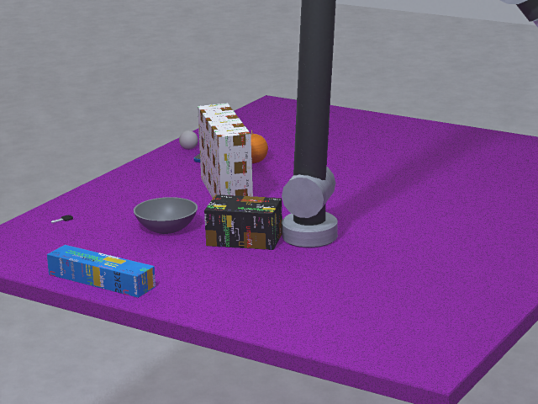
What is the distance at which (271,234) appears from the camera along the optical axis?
7.768ft

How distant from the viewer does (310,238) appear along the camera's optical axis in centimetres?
237.2

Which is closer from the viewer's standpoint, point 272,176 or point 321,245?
point 321,245

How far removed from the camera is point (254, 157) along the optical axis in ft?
9.096

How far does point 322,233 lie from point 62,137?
3280 millimetres

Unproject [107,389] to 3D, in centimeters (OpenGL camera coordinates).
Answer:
(-41.9, -48.5, -355.4)

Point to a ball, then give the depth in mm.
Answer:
[188,140], 2869 mm

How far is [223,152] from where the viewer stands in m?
2.500

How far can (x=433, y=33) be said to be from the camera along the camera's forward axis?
22.626ft

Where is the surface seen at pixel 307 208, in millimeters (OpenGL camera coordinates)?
(66, -11, -2361)

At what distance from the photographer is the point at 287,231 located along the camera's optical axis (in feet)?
7.835

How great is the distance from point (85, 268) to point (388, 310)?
0.505 m

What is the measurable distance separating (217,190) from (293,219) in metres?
0.215

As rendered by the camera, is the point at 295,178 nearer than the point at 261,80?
Yes

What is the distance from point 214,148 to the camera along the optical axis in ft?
8.323

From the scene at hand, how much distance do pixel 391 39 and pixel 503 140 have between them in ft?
13.021

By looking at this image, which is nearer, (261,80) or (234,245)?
(234,245)

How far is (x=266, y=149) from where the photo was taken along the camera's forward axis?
2.781m
